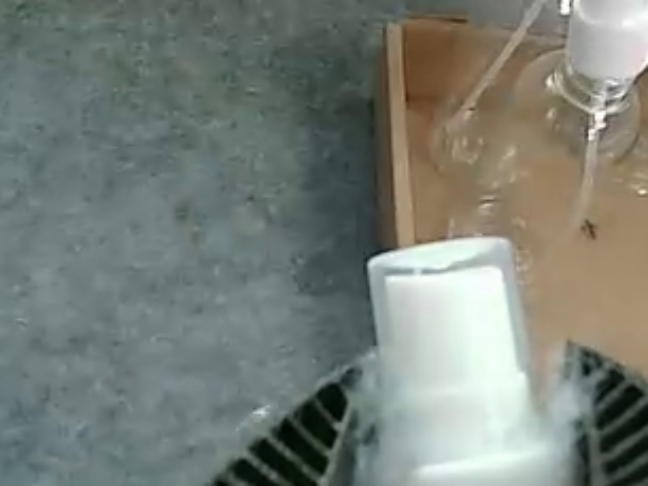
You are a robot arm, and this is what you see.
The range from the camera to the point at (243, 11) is 39cm.
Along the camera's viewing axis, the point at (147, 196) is 34cm out.
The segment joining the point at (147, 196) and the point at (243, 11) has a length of 10cm.
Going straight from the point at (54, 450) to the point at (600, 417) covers 21cm.
